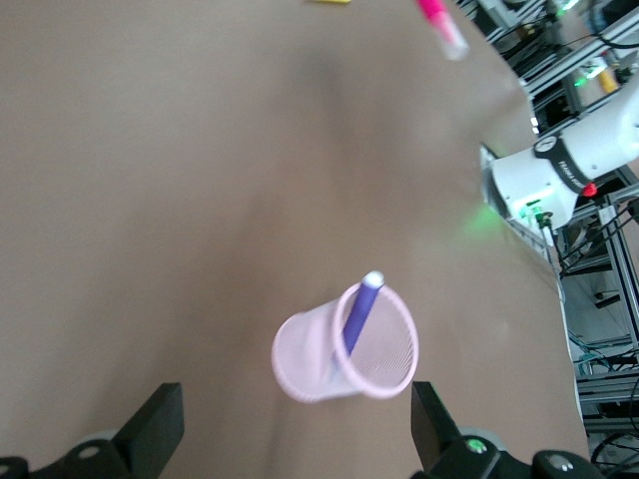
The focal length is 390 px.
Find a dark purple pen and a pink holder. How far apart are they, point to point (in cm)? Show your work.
Dark purple pen: pixel (358, 312), depth ≈ 30.2 cm
Pink holder: pixel (341, 351), depth ≈ 29.0 cm
Difference across the image ≈ 3.0 cm
Depth difference = 30.2 − 29.0 = 1.2 cm
Total distance = √(difference across the image² + depth difference²) = √(3.0² + 1.2²) = 3.2 cm
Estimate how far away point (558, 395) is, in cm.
64.7
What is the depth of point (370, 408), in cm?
39.7
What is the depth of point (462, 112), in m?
0.89
